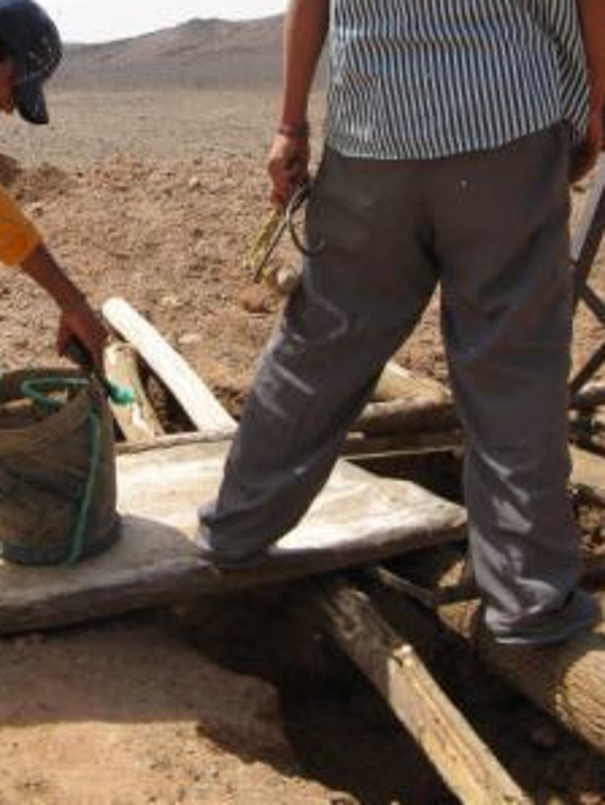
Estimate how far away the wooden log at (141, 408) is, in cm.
554.3
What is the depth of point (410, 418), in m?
4.945
